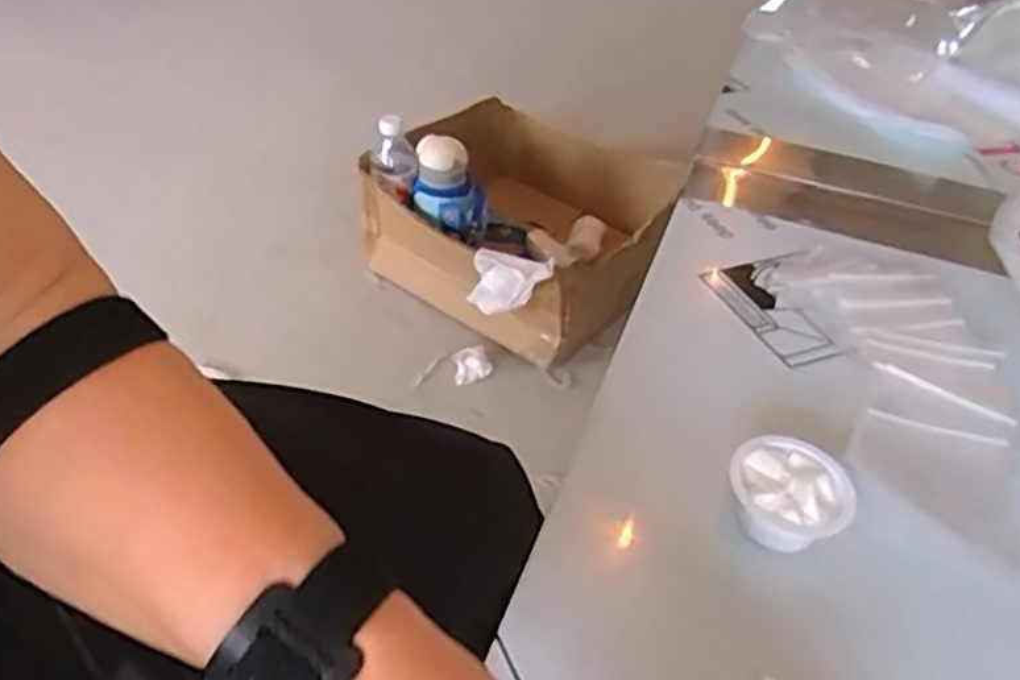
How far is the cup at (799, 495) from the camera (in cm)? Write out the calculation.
Edges: (731, 494), (856, 494)
Real size: about 5.8 cm
Size in pixels = 856 - 731 = 125 px
Focal length: about 850 px
Distance = focal length * real size / size in pixels = 850 * 5.8 / 125 = 39.4 cm
